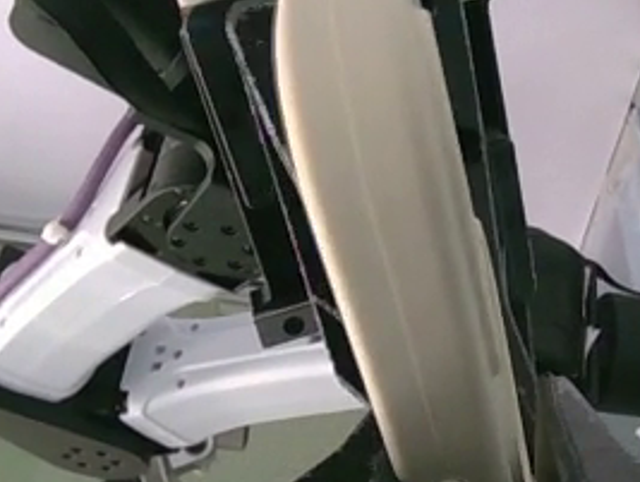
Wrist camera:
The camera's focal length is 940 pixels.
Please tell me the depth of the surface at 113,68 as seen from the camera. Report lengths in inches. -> around 12.3 inches
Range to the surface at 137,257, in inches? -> around 15.8 inches
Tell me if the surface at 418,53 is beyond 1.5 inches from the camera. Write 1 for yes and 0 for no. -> 1
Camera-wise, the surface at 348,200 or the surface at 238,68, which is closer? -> the surface at 348,200
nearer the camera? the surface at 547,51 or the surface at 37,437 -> the surface at 37,437
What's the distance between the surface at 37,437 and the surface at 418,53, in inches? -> around 19.7 inches
